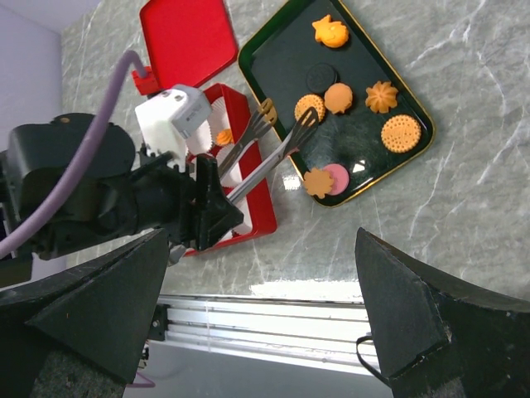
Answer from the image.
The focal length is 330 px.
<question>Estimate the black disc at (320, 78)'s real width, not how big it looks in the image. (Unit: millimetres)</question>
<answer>46</answer>
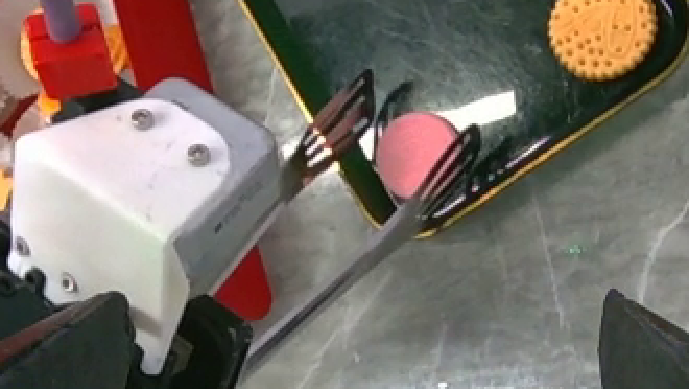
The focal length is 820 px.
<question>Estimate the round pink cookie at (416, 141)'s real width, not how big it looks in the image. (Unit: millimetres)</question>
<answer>42</answer>
